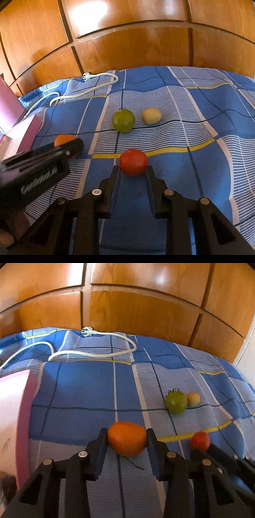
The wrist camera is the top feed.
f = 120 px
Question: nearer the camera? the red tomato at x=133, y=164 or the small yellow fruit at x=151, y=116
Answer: the red tomato

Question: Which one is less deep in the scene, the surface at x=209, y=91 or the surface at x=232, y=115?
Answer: the surface at x=232, y=115

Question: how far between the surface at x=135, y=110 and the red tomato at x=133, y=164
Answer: 112 millimetres

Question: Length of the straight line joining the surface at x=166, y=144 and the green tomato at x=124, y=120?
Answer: 63 millimetres

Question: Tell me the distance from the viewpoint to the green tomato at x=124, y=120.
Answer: 161 millimetres

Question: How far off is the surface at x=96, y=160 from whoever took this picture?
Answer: 148 millimetres

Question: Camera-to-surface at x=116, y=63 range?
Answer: 370 millimetres

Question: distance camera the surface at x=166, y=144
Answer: 143 millimetres

